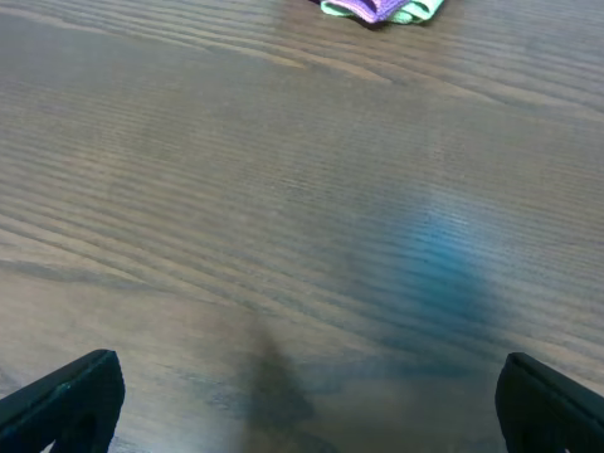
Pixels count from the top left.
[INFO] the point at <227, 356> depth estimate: 18 centimetres.
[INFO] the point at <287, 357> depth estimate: 18 centimetres.
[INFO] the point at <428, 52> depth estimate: 30 centimetres.
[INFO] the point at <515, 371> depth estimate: 9 centimetres.
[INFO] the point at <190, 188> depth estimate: 23 centimetres.
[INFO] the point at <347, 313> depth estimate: 19 centimetres.
